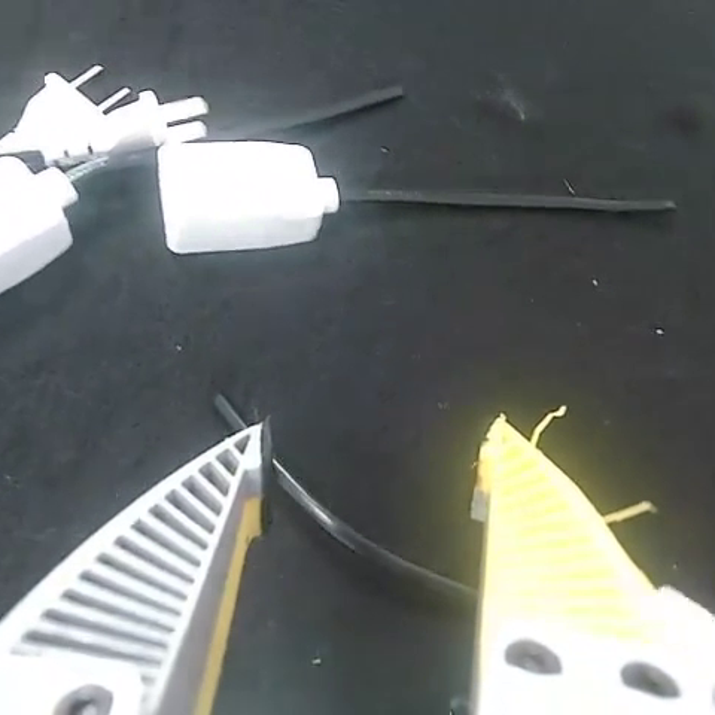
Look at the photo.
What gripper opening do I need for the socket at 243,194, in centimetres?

3.6 centimetres

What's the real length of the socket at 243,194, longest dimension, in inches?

2.3 inches

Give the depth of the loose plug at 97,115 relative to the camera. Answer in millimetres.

227 millimetres

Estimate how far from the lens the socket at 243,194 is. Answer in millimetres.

218 millimetres

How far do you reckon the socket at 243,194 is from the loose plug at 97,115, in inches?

2.3 inches

